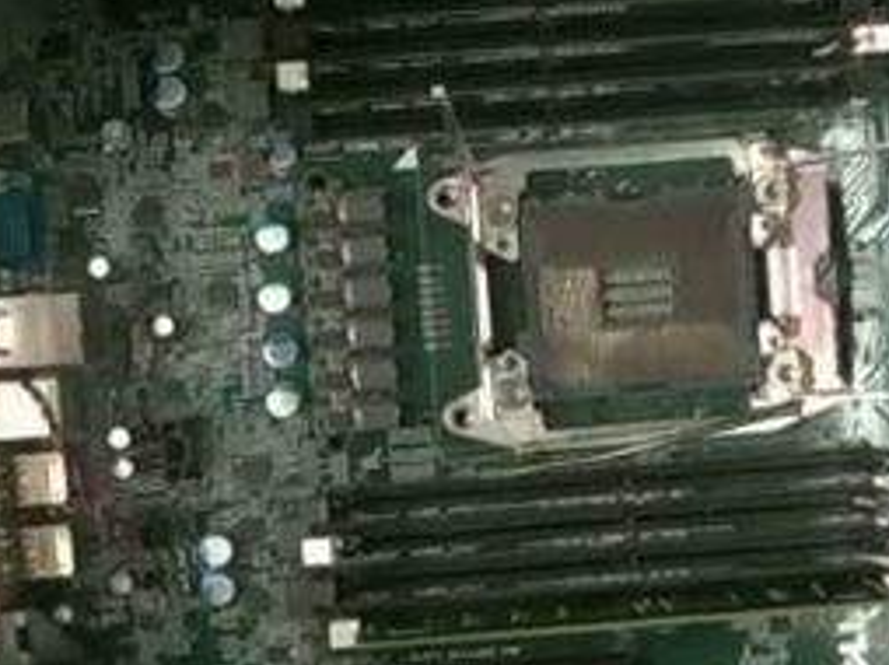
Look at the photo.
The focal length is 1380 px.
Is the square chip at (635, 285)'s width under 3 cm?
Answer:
No
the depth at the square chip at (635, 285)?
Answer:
35.1 cm
